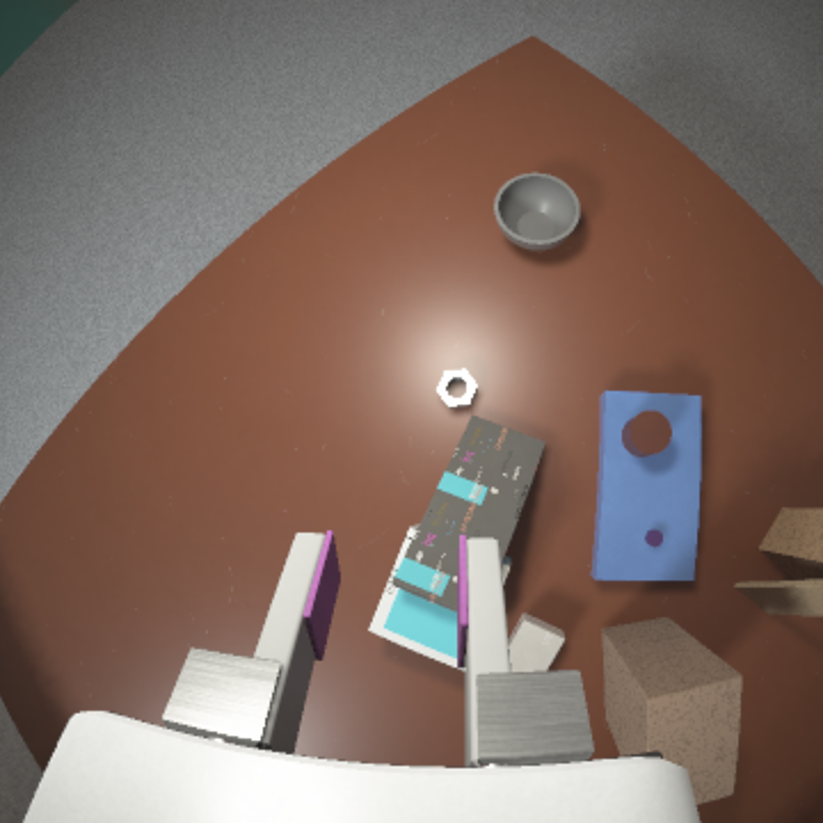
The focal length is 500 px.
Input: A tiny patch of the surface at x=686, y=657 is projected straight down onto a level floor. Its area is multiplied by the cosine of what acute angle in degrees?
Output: 90
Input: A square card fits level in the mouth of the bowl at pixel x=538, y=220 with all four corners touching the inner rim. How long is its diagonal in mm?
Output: 75
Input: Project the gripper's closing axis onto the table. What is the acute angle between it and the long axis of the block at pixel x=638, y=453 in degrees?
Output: 87
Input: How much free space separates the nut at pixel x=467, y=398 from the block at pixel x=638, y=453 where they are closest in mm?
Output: 115
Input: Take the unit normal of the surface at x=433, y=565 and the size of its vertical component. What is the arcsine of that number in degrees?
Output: 61
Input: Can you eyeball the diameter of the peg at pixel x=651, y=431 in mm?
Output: 36
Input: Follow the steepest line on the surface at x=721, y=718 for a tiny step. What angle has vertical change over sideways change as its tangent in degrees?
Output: 0
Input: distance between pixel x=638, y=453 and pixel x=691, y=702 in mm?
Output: 207
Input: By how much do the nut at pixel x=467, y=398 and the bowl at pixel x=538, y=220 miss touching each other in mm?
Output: 131
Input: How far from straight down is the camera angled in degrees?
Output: 15
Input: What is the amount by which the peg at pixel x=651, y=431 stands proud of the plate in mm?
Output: 34
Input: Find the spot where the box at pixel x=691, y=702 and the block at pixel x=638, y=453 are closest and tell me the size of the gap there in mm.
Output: 39
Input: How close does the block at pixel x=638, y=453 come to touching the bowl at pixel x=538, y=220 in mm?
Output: 144
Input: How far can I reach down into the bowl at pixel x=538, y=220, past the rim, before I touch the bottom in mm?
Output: 38
